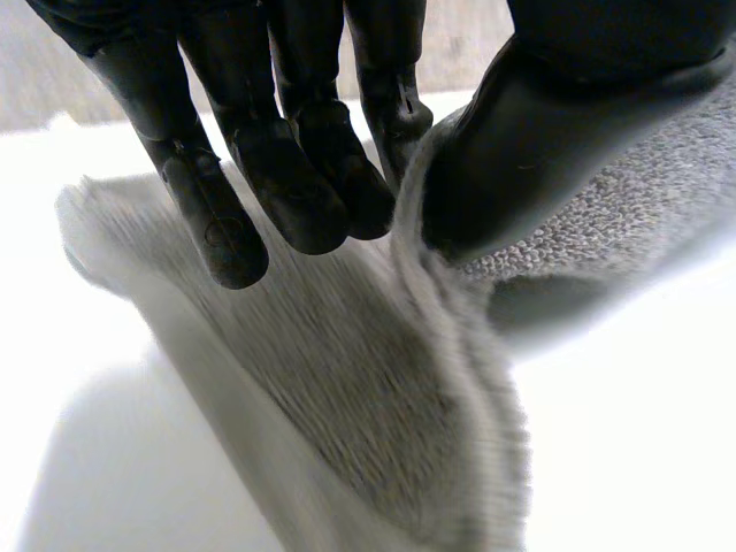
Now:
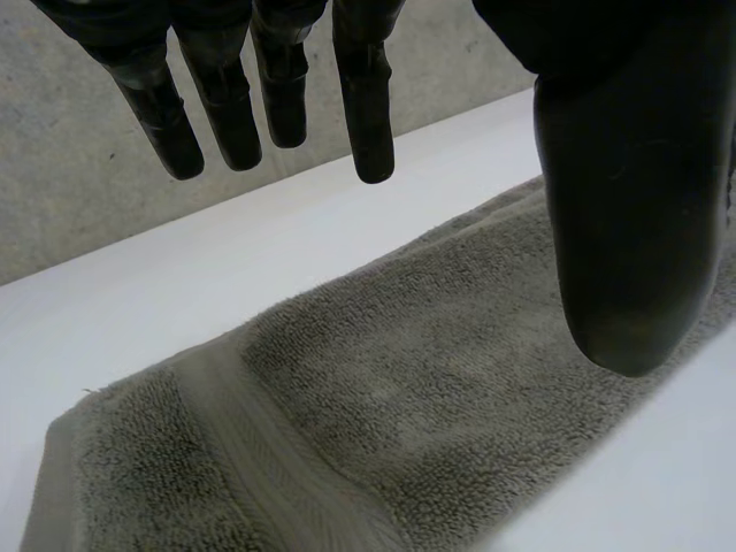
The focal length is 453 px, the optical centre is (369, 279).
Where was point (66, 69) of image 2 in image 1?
out of view
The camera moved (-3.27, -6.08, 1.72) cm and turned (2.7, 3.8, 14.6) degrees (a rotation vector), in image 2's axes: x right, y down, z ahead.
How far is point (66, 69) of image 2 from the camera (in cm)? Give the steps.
Match in image 1: out of view, so can't triangulate
Depth ~ 50.1 cm
